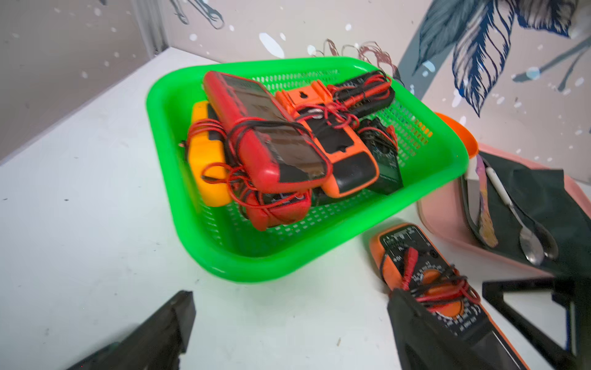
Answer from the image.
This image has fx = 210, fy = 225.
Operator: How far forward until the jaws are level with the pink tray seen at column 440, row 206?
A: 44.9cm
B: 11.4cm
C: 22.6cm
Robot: C
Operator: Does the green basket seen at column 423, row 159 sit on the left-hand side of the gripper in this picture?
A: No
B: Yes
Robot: A
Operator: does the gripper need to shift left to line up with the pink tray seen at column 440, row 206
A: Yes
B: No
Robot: B
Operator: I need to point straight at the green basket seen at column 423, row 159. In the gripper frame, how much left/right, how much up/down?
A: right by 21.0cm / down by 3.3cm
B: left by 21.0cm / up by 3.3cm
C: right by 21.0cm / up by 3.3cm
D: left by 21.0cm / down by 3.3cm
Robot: A
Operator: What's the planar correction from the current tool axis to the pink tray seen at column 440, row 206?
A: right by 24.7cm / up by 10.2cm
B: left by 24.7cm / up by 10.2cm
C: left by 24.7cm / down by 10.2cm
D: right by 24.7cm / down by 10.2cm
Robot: D
